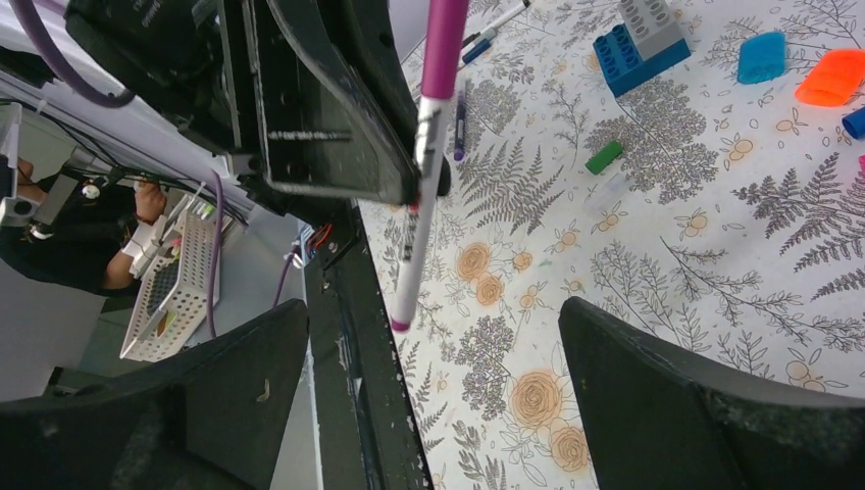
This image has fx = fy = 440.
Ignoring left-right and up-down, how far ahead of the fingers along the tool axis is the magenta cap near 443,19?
Approx. 5.0 cm.
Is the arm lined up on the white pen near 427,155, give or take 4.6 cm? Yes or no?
Yes
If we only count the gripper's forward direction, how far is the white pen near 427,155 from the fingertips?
3.7 cm in the pointing direction.
